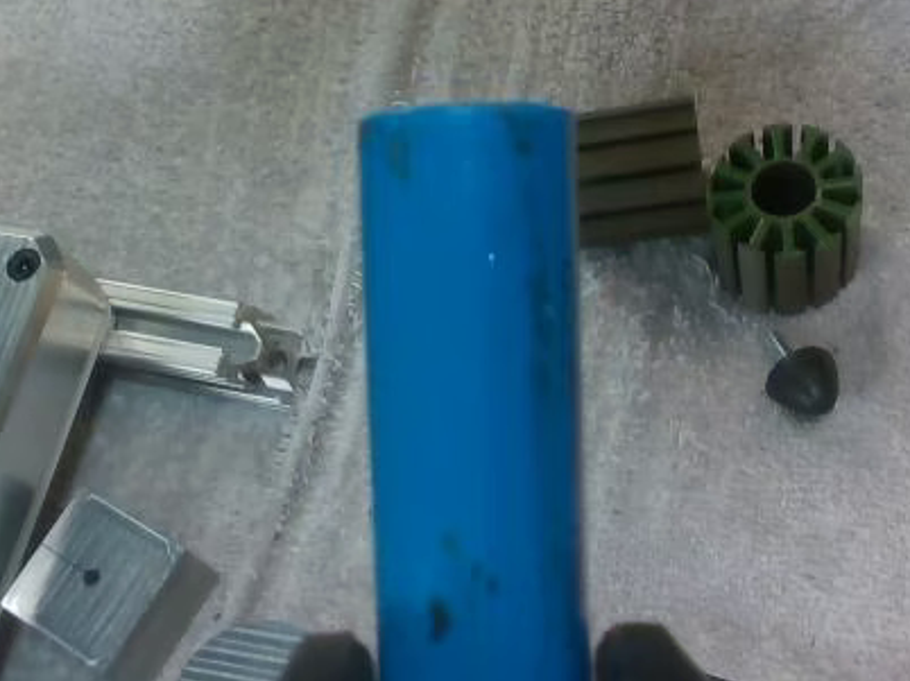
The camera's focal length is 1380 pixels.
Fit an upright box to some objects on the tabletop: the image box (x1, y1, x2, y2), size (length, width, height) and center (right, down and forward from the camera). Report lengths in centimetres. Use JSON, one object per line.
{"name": "black plastic tool", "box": [765, 333, 840, 419], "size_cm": [1.9, 1.8, 1.6], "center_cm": [9.6, 1.2, 38.2]}
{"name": "green slotted motor core", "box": [706, 124, 862, 312], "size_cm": [6.0, 4.0, 3.9], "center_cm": [9.3, -4.0, 39.2]}

